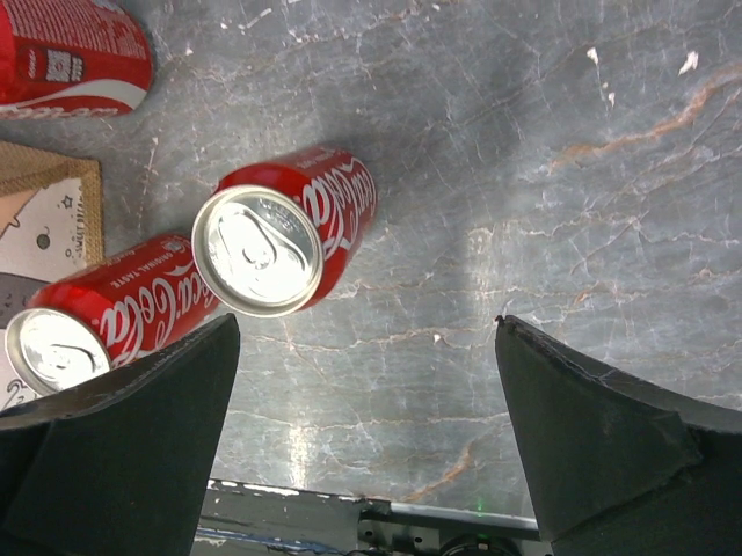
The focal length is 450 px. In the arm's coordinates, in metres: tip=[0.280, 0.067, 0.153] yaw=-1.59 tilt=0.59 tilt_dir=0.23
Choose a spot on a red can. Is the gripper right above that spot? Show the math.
Red can: at (75, 57)
Going straight down, the gripper lands at: (403, 235)
Offset right in the image ≈ -0.148 m
Offset up in the image ≈ 0.095 m
Image right, in the arm's axes = (cos(yaw), sin(yaw)) = (cos(-1.59), sin(-1.59)) = (-0.019, -1.000)
Image up, in the arm's axes = (-sin(yaw), cos(yaw)) = (1.000, -0.019)
Move = offset right × image right + offset up × image up = -0.148 × (-0.019, -1.000) + 0.095 × (1.000, -0.019) = (0.098, 0.146) m
New position = tip + move = (0.280, 0.067) + (0.098, 0.146) = (0.378, 0.213) m
Distance to move = √(0.098² + 0.146²) = 0.176 m
Lined up (within 0.02 m)? 0.176 ≥ 0.02, so no
